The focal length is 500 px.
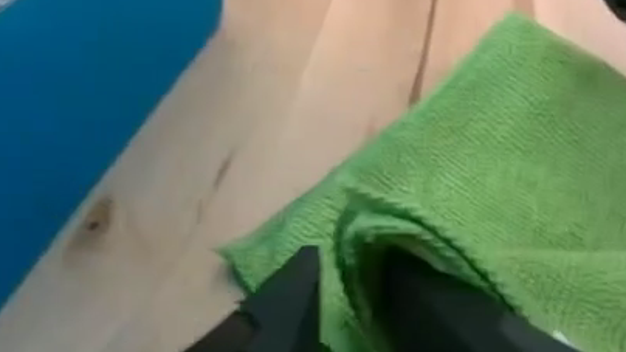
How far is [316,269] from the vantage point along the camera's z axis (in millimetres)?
93

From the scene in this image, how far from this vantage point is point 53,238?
13.5 centimetres

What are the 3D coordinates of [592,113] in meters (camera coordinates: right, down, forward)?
(0.097, -0.021, 0.173)

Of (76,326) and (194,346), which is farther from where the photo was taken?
(76,326)

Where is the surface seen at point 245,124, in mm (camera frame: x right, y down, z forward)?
(-23, -17, 168)

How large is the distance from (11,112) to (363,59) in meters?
0.127

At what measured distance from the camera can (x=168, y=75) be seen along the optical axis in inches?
6.61

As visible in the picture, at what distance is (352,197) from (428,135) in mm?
36

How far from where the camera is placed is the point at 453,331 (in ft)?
0.222

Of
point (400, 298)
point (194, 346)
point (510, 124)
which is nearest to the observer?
point (194, 346)

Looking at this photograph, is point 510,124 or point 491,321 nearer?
point 491,321

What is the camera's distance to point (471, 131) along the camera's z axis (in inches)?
6.45

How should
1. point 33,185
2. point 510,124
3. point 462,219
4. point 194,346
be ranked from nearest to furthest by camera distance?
point 194,346, point 33,185, point 462,219, point 510,124

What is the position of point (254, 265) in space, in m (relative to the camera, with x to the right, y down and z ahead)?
(-0.015, 0.024, 0.134)

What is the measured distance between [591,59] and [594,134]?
0.037 meters

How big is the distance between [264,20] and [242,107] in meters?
0.050

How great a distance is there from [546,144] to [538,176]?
1.4 cm

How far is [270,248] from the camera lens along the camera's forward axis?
0.449ft

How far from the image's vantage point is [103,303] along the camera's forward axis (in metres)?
0.126

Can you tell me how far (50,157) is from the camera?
120 mm

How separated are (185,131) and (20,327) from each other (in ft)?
0.242

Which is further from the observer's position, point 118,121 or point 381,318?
point 118,121

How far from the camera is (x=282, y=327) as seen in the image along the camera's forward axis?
68 millimetres
